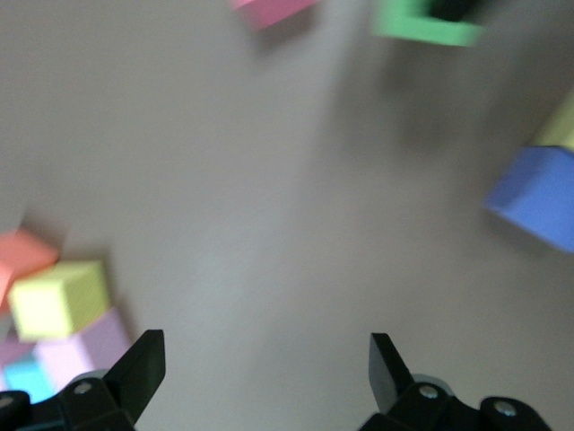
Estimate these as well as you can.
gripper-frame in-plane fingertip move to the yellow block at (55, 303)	23.1 cm left and 4.0 cm down
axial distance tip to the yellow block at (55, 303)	18.6 cm
